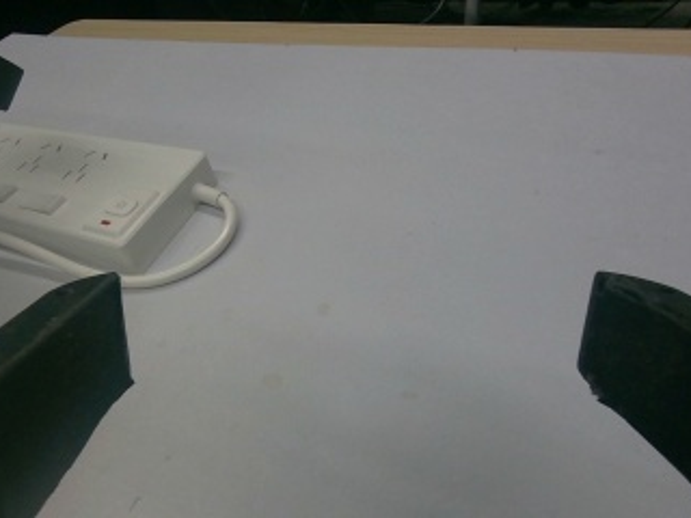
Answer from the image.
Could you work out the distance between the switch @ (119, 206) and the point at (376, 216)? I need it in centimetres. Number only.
14.5
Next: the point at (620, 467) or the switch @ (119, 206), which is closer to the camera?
point at (620, 467)
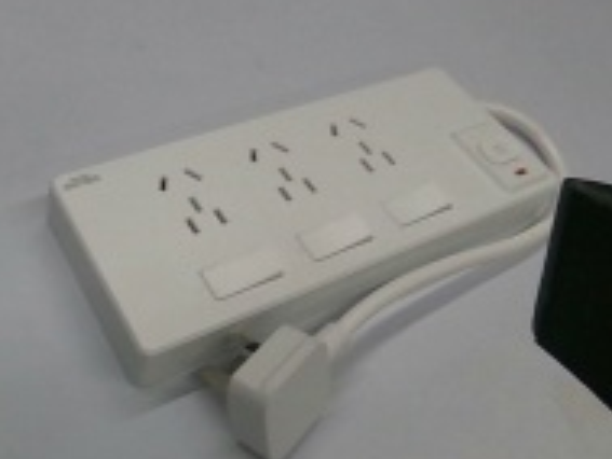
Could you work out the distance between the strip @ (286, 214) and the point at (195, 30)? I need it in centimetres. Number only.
15.2
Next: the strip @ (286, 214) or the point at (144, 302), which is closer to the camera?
point at (144, 302)
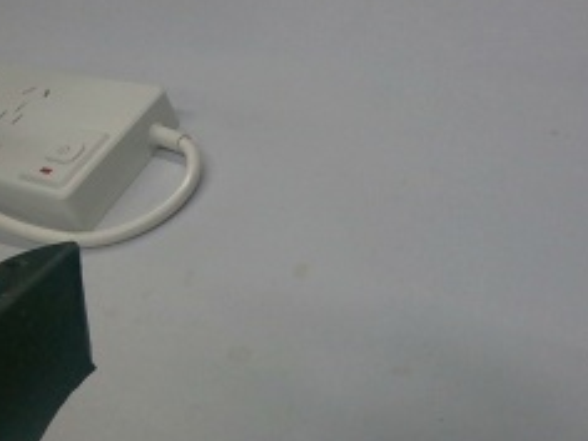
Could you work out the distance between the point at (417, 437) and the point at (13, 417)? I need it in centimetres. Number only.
13.0
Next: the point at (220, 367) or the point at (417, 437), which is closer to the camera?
point at (417, 437)
